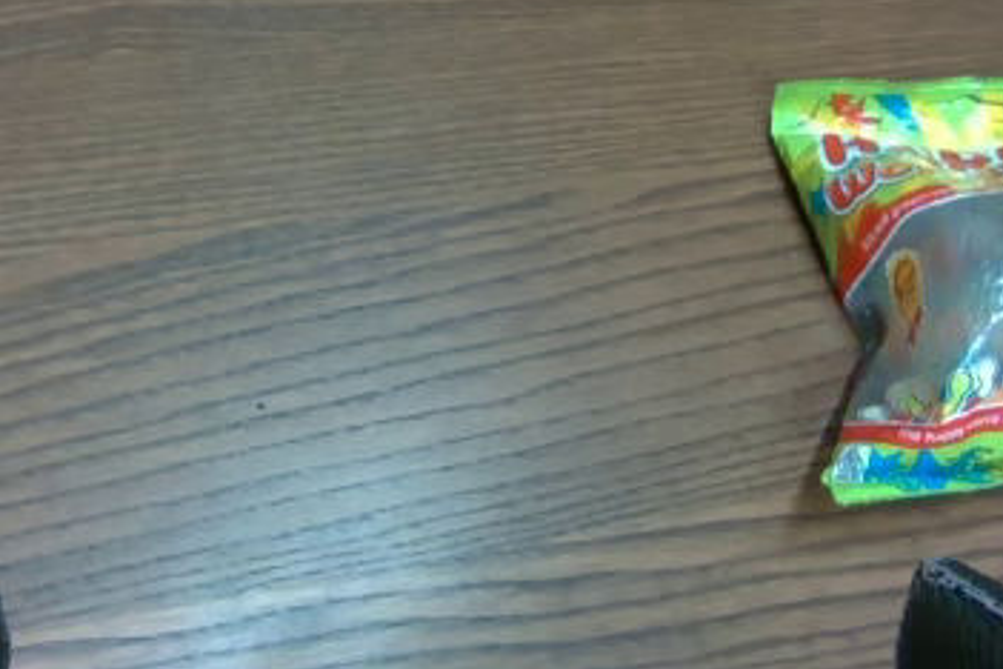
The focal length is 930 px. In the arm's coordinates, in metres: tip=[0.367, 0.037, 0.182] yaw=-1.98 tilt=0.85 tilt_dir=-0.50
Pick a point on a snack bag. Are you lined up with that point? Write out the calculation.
Snack bag: at (998, 287)
Where the gripper would land, going straight down: (380, 653)
Offset right in the image ≈ 0.171 m
Offset up in the image ≈ 0.097 m
Image right, in the arm's axes = (cos(yaw), sin(yaw)) = (cos(-1.98), sin(-1.98)) = (-0.398, -0.917)
Image up, in the arm's axes = (-sin(yaw), cos(yaw)) = (0.917, -0.398)
Move = offset right × image right + offset up × image up = 0.171 × (-0.398, -0.917) + 0.097 × (0.917, -0.398) = (0.021, -0.195) m
Target = tip + move = (0.367, 0.037) + (0.021, -0.195) = (0.388, -0.158) m
Distance to move = √(0.021² + (-0.195)²) = 0.196 m
Lined up (within 0.02 m)? 0.196 ≥ 0.02, so no
